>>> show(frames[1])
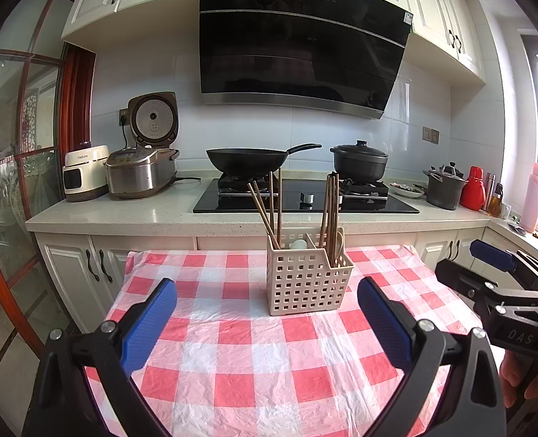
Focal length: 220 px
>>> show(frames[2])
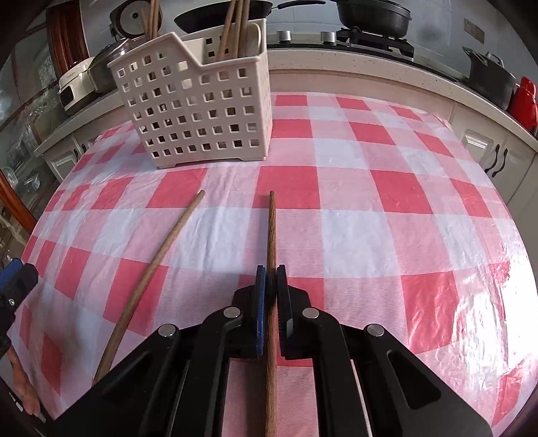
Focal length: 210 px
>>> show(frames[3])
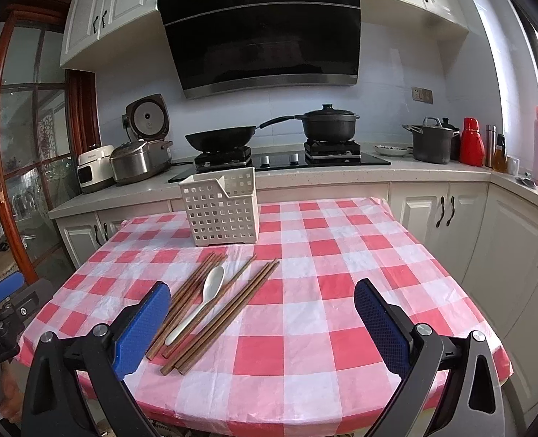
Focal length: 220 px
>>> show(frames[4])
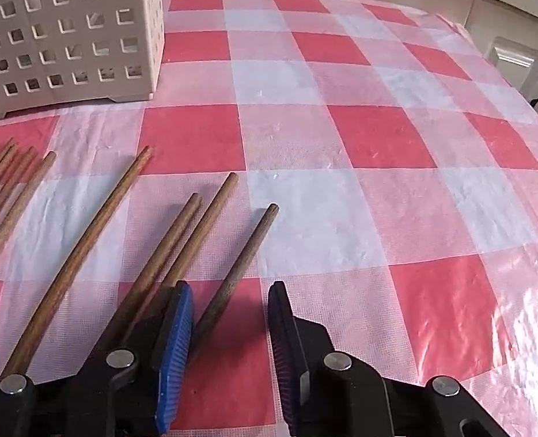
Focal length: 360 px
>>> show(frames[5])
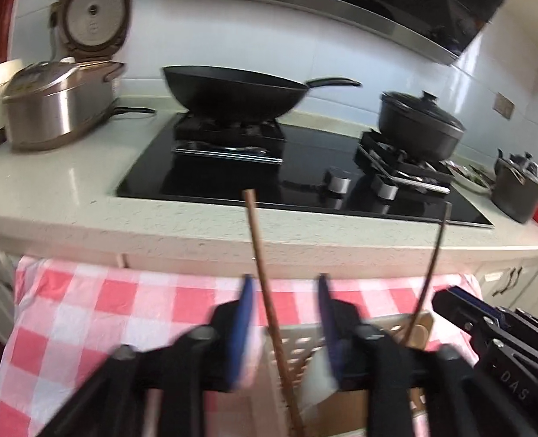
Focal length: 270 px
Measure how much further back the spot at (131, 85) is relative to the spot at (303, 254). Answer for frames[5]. Around 350 mm
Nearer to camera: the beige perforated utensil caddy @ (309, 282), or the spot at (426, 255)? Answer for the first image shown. The beige perforated utensil caddy @ (309, 282)
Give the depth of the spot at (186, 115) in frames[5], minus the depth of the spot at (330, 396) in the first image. 268 mm
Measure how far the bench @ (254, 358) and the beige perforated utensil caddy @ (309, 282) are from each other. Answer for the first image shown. Around 156 mm
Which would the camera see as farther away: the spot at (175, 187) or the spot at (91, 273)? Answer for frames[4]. The spot at (175, 187)
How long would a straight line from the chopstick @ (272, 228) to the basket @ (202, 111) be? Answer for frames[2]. Around 125 mm
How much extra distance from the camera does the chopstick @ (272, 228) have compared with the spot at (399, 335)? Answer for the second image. Around 53 mm
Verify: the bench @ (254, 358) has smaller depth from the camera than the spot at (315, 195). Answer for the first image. Yes
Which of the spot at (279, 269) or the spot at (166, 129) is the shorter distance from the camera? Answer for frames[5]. The spot at (279, 269)
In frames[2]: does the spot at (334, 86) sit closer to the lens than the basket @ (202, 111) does No
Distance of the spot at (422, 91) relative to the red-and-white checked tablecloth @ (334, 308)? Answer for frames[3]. Around 1466 mm
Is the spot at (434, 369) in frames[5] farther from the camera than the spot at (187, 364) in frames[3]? No
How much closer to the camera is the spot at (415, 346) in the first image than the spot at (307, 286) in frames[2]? 66 mm
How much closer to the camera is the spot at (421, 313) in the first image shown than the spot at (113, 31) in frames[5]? 153 mm
